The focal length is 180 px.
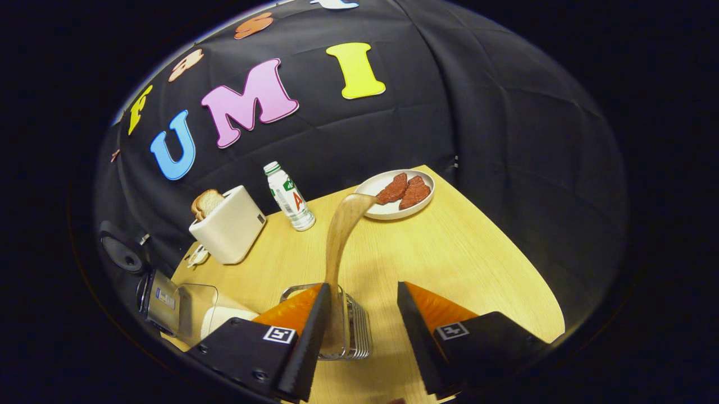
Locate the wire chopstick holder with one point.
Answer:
(348, 325)

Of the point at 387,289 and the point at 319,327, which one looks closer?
the point at 319,327

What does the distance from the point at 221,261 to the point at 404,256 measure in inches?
19.83

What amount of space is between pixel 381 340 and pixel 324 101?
2.398 feet

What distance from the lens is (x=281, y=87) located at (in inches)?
18.25

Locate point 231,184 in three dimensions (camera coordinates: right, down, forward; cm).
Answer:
(-53.4, -10.0, 60.1)

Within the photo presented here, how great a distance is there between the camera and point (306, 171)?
64.9cm

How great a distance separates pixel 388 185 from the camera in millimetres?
481

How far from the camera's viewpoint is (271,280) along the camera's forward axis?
32.2cm

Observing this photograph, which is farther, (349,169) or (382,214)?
(349,169)

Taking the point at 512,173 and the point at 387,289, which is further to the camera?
the point at 512,173

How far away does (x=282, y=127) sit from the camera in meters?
0.546

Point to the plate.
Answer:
(387,212)

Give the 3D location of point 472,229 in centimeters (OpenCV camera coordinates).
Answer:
(20.0, 4.7, 27.8)

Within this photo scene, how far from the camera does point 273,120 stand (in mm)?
523

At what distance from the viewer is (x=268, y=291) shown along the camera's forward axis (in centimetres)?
29.5

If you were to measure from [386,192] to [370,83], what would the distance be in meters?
0.480

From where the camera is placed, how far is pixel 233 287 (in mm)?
320

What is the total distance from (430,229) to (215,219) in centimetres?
50.5
